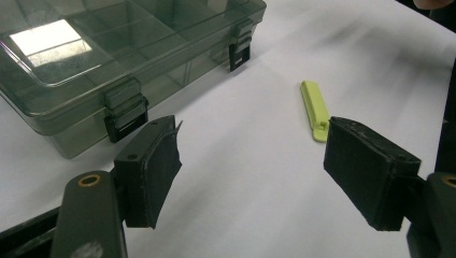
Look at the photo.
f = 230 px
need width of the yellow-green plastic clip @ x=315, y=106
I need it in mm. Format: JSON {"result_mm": 17}
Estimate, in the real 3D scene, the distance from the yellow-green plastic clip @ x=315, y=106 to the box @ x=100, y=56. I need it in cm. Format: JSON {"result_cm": 16.6}
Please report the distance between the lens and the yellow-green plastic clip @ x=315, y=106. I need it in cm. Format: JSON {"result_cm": 20.2}
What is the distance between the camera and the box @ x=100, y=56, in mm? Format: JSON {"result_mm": 132}
